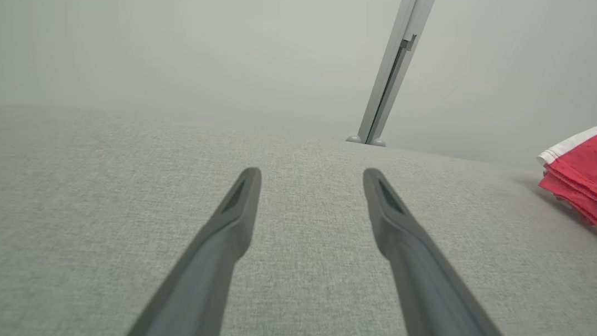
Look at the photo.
**Which is closest to the camera between point <246, 334> and point <415, 162>? Answer in a sentence.**
The nearer to the camera, of point <246, 334> and point <415, 162>, is point <246, 334>.

**Where along the depth axis is point <249, 78>, counting from the camera? Answer in a sentence.**
The distance between the lens and point <249, 78> is 61.3 centimeters.

**Point <522, 224> or point <266, 318>, farther from camera? Answer in a sentence.**
Of the two, point <522, 224> and point <266, 318>, the farther is point <522, 224>.

**i need the depth for point <195, 274>
Answer in a sentence.**
From the lens, point <195, 274> is about 6.6 centimeters away.

**Give me the range from the camera to point <458, 210>. Answer in a sentence.**
From where the picture was taken, point <458, 210> is about 27.6 centimeters away.

